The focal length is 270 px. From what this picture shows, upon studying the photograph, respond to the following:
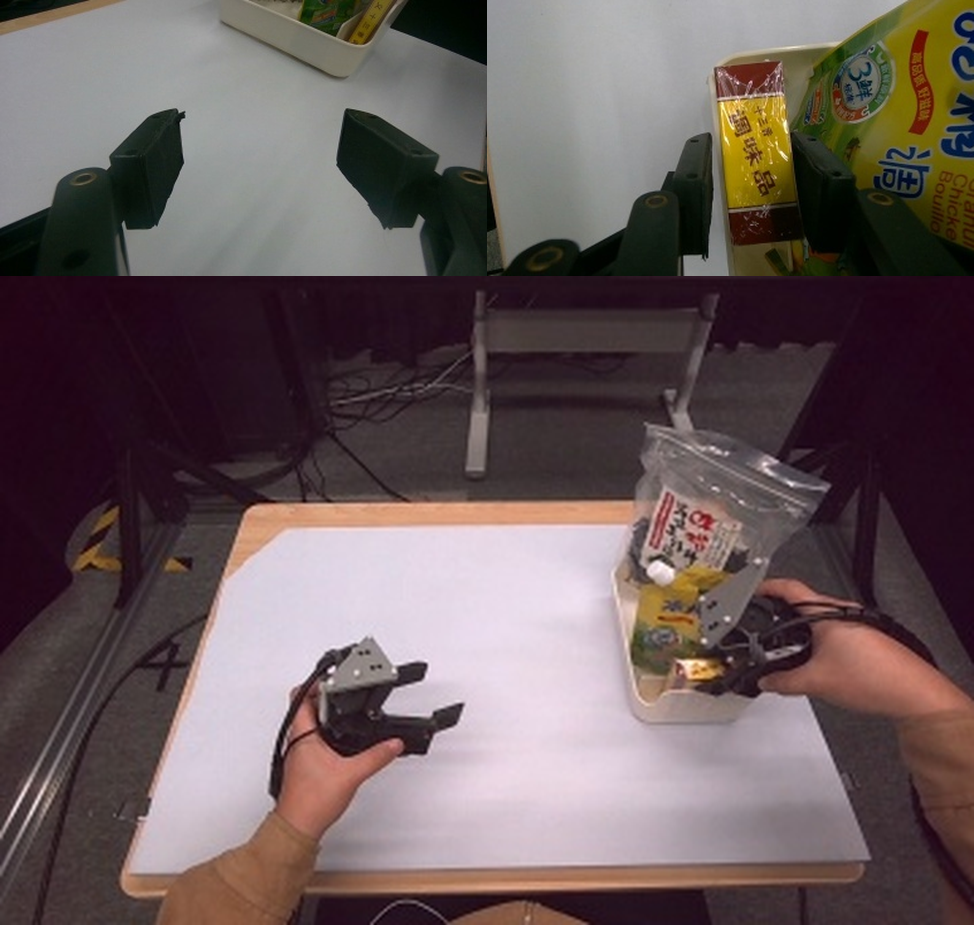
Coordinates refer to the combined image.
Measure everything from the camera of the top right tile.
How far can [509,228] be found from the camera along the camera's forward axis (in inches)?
7.57

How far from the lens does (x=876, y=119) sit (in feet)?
0.381

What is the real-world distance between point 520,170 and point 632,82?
102mm

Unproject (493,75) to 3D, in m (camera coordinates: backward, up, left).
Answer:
(-0.190, 0.044, 0.167)

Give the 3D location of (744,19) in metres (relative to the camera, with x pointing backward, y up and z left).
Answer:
(-0.218, 0.095, -0.011)

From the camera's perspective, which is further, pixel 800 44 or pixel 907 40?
pixel 800 44

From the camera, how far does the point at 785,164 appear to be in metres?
0.093

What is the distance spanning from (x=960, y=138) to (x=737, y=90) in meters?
0.070

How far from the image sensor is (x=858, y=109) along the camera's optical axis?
130 millimetres

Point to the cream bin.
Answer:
(748,265)

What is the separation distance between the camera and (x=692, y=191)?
0.074m

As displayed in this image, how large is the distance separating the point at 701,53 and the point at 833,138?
12.4 centimetres

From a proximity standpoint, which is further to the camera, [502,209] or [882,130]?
[502,209]

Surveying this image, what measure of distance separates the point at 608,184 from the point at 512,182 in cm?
6.5

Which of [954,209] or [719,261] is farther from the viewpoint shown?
[719,261]

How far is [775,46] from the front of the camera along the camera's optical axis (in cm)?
22.3

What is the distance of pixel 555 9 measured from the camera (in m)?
0.195

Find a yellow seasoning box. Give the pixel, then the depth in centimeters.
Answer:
(756,151), 9.4 centimeters

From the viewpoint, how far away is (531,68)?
0.193 meters
